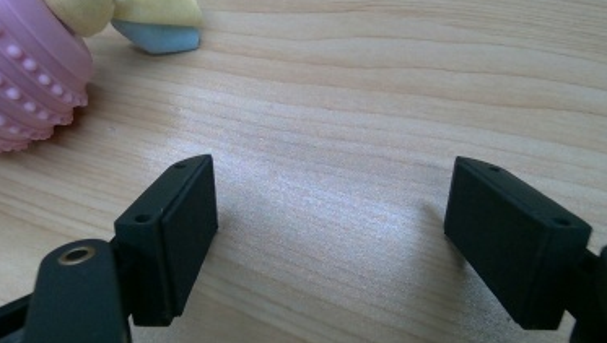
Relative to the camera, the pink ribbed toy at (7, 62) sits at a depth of 8.7 centimetres.
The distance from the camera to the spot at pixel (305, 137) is 11.8 centimetres.
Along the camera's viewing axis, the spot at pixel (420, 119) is 12.1 centimetres out.
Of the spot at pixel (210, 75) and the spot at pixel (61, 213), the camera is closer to the spot at pixel (61, 213).
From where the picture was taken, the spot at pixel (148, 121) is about 12.1 centimetres away.
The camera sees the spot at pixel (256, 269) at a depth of 9.8 centimetres.
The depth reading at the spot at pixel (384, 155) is 11.4 centimetres.
